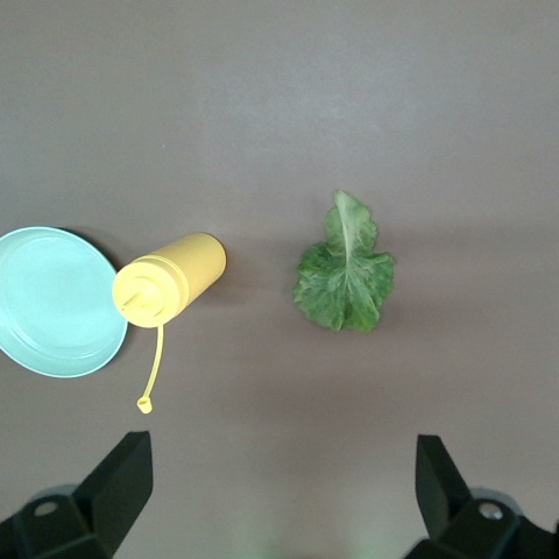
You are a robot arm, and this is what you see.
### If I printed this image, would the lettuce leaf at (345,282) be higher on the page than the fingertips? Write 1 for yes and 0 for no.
1.

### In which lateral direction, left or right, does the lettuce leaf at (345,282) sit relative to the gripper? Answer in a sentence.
From the hand's current position, the lettuce leaf at (345,282) is to the right.

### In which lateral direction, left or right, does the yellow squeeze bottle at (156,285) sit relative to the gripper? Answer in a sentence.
From the hand's current position, the yellow squeeze bottle at (156,285) is to the left.

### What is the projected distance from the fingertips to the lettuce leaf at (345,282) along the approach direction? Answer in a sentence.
The approach depth from the fingertips to the lettuce leaf at (345,282) is about 0.380 meters.

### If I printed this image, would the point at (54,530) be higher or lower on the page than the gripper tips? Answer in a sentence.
In the image, the point at (54,530) appears lower than the gripper tips.

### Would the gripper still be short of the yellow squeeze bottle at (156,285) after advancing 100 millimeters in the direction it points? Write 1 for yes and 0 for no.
1

